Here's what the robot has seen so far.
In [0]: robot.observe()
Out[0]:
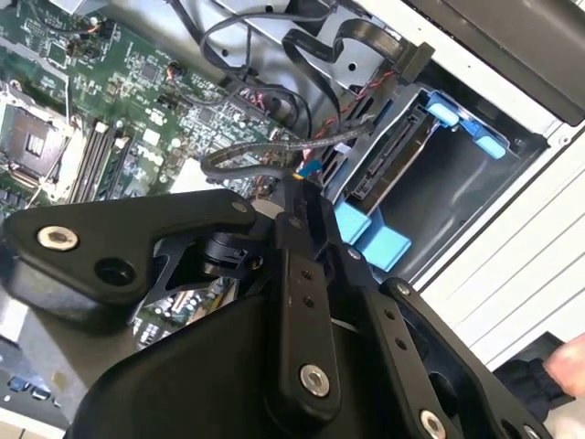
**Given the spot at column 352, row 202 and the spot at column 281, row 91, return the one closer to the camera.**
The spot at column 352, row 202.

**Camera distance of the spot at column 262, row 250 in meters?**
0.113 m.

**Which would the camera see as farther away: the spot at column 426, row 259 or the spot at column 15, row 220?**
The spot at column 426, row 259.

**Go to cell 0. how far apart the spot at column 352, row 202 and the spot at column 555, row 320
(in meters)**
0.377 m.

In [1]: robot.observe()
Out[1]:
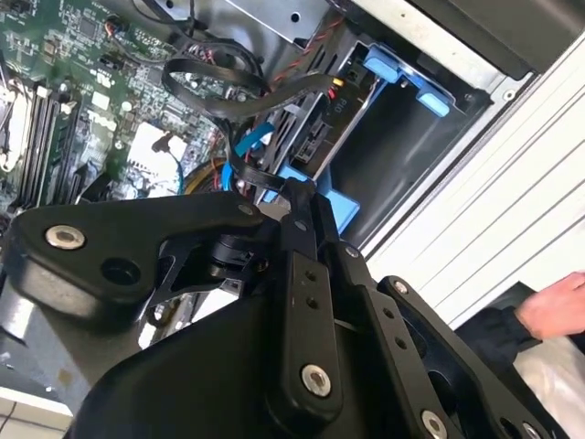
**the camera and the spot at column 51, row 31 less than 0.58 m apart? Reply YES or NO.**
YES.

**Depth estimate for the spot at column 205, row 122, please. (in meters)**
0.326 m.

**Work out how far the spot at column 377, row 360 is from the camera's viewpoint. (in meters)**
0.079 m.

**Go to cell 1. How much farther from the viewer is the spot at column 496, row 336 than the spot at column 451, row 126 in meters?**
0.434 m.

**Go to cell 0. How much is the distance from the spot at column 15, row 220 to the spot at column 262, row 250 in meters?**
0.064 m.

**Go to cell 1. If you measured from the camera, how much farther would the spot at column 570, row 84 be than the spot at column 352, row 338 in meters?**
0.221 m.

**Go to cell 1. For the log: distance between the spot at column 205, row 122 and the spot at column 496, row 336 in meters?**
0.603 m.

